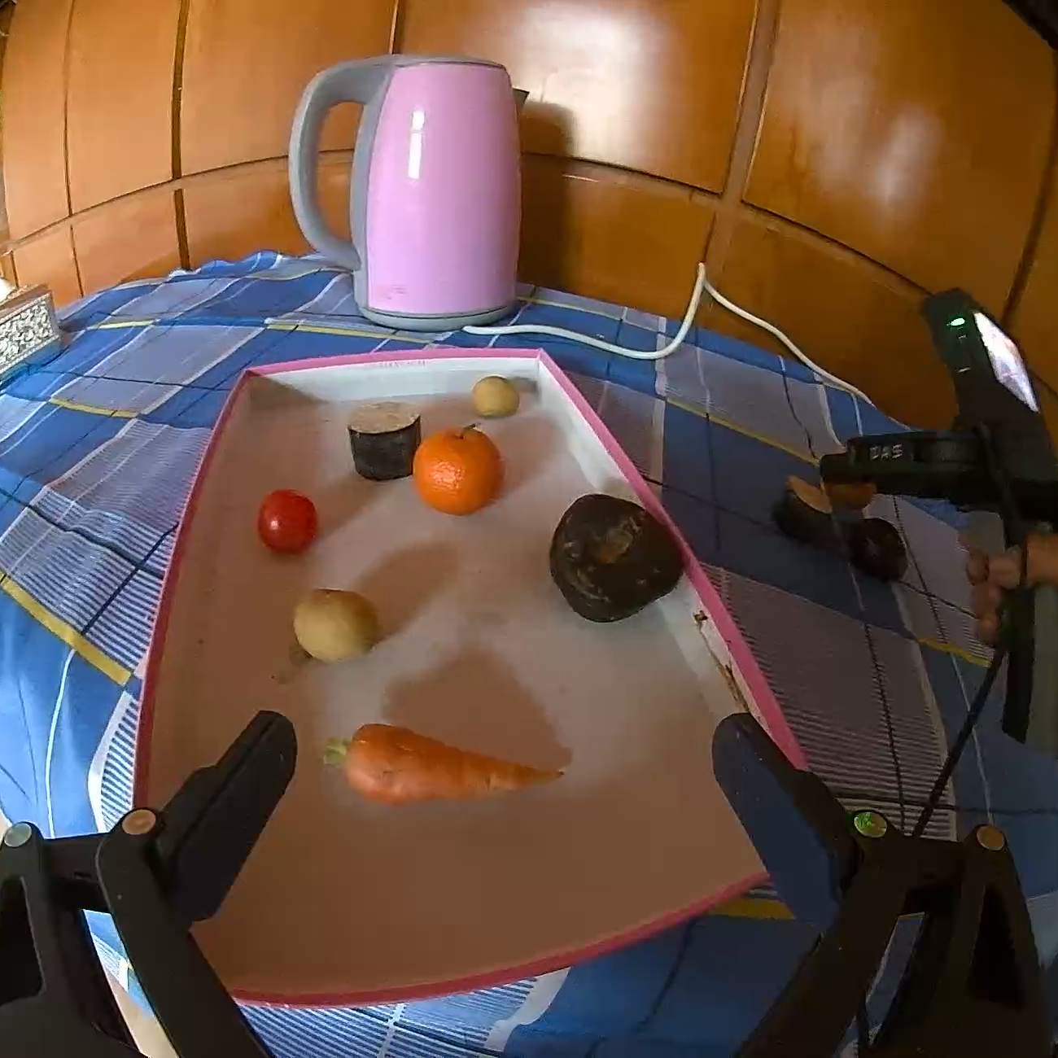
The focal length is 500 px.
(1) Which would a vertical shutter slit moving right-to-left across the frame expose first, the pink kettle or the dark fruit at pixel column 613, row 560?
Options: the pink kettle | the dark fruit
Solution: the dark fruit
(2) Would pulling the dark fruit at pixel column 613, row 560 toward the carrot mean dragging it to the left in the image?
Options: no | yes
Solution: yes
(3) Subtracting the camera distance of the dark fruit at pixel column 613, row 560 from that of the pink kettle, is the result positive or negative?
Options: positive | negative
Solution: positive
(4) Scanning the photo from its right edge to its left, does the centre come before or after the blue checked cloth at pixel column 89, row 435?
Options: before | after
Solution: before
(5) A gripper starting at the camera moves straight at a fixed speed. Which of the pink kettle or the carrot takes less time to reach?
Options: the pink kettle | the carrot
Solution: the carrot
